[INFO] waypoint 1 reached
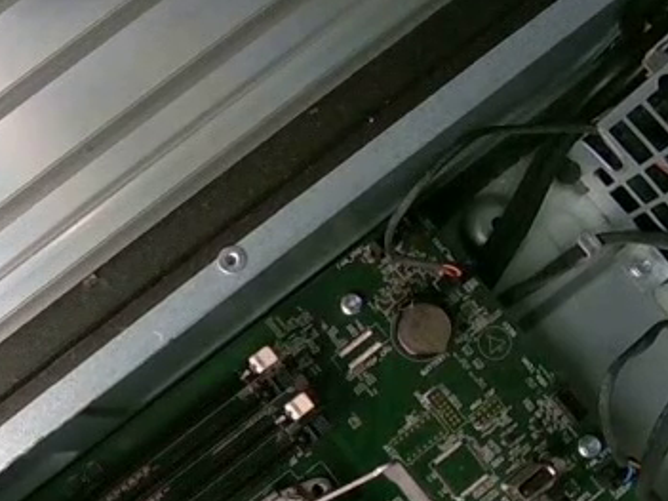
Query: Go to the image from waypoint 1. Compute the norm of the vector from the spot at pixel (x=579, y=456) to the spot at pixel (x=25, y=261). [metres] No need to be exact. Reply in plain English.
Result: Roughly 0.22 meters in a straight line.
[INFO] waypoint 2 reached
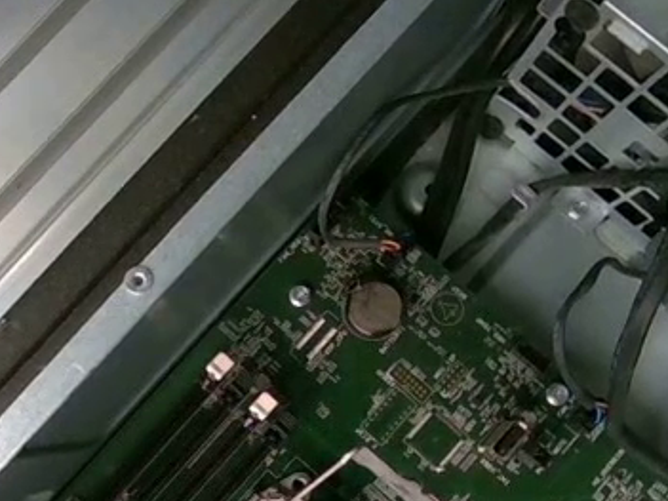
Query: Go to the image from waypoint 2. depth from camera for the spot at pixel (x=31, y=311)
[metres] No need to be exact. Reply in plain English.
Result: That's 0.13 meters.
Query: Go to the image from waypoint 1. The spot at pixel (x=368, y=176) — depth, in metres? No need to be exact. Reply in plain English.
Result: Roughly 0.14 meters from the viewpoint.
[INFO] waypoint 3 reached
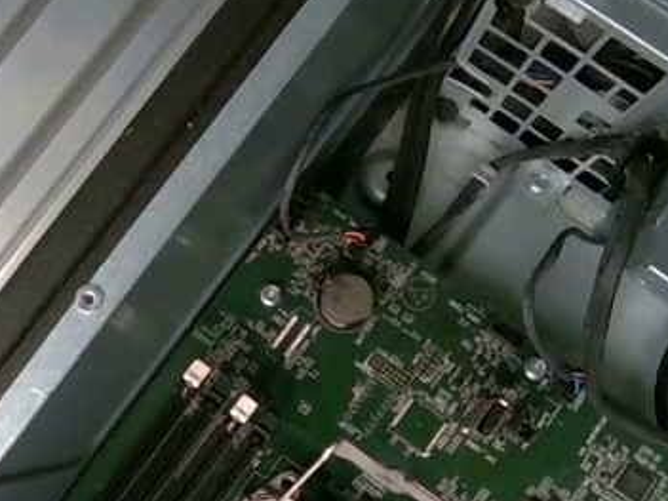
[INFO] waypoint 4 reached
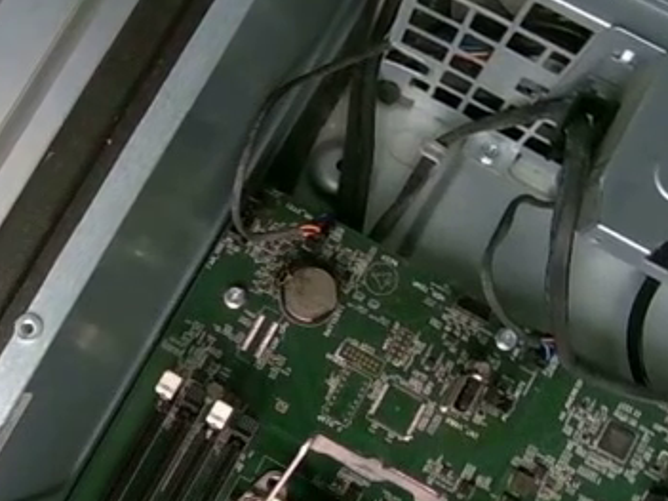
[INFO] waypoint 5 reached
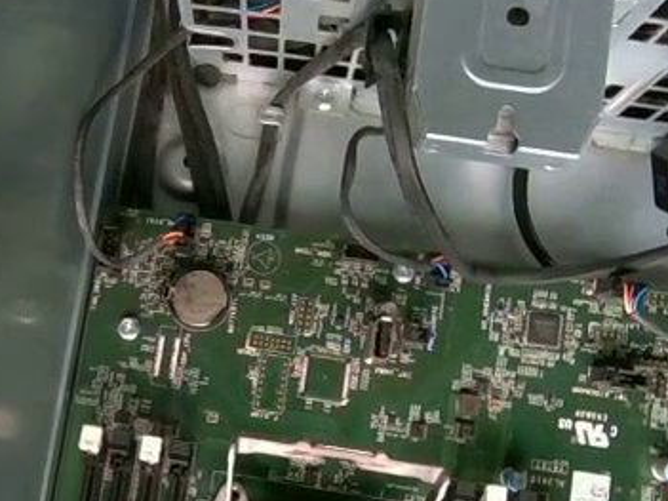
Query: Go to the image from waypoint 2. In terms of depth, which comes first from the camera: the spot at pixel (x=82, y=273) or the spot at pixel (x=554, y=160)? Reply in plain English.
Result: The spot at pixel (x=82, y=273), it seems.
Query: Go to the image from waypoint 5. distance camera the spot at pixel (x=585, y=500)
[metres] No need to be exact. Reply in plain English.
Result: 0.27 meters, roughly.
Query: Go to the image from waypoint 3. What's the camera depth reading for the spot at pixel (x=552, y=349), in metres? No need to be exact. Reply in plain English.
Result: The camera is 0.30 meters from the spot at pixel (x=552, y=349).
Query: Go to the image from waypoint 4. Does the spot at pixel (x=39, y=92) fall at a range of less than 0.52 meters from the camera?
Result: Yes.
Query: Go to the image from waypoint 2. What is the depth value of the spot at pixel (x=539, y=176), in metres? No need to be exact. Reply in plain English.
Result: The depth is 0.32 meters.
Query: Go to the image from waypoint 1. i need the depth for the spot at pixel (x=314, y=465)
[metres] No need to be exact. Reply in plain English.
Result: 0.27 meters.
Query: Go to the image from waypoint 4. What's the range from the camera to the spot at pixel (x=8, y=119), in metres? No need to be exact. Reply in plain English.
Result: Somewhere near 0.30 meters.
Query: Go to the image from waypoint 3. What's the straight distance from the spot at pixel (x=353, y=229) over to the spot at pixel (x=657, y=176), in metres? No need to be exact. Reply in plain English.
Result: It comes to 0.10 meters.
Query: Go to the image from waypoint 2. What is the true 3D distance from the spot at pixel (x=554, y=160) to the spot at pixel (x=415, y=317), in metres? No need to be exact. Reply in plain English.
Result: Best guess: 0.08 meters.
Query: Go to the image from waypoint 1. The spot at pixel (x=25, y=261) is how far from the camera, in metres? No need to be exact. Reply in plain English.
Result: Approximately 0.28 meters.
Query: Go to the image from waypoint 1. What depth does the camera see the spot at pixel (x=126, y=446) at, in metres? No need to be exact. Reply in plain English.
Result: Around 0.27 meters.
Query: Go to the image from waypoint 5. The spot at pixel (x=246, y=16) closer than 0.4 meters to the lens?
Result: Yes.
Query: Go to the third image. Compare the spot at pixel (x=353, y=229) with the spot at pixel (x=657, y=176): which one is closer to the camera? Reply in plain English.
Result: Should be the spot at pixel (x=657, y=176).
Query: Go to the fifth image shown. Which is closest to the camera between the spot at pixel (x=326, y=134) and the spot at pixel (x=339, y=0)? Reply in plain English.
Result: I'd say the spot at pixel (x=339, y=0).
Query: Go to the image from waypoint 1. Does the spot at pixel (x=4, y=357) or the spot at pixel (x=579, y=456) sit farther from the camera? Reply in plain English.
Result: That would be the spot at pixel (x=579, y=456).
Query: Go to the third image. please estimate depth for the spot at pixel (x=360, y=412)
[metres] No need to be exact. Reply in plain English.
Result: Roughly 0.28 meters.
